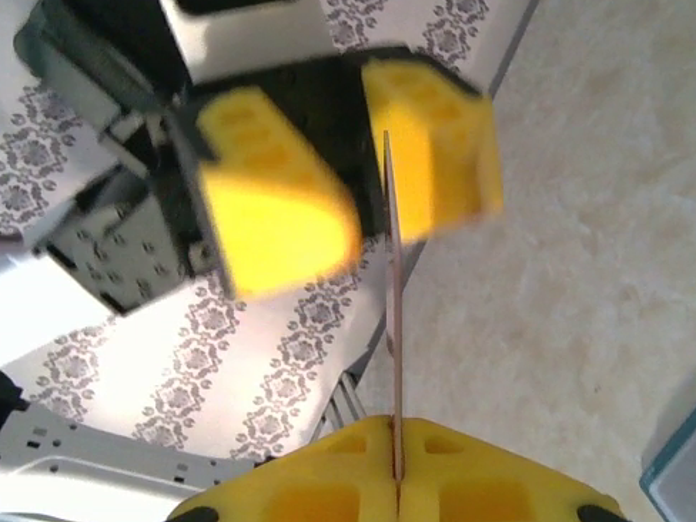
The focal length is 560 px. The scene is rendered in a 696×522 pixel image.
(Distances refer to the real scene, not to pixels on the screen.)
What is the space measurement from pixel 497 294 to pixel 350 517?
48.1 cm

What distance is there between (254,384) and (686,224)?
61.0 cm

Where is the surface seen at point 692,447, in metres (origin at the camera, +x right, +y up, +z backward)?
(0.187, -0.101, -0.293)

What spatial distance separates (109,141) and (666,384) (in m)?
0.329

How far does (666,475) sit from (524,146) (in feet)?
1.233

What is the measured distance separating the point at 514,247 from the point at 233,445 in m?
0.514

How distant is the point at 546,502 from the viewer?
6.4 cm

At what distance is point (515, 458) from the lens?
75 millimetres

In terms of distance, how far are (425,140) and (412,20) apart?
664mm

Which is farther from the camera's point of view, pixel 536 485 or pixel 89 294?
pixel 89 294

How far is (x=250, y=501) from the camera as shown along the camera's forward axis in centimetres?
6.8

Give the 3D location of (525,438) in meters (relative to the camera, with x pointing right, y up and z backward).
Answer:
(0.135, -0.135, -0.422)

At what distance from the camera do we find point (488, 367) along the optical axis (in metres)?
0.502

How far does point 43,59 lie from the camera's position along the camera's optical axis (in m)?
0.244

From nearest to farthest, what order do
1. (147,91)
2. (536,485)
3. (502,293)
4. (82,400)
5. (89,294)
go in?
1. (536,485)
2. (147,91)
3. (89,294)
4. (502,293)
5. (82,400)

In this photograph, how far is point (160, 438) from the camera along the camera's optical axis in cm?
79.9

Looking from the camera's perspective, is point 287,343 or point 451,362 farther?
point 287,343

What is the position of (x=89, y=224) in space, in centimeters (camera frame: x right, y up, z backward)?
(-12.3, 1.7, -27.4)

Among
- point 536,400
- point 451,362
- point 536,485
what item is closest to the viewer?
point 536,485

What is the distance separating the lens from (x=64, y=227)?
279 millimetres

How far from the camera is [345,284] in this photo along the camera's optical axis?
0.801 m

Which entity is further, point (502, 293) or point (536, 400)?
point (502, 293)

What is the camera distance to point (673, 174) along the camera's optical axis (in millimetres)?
375
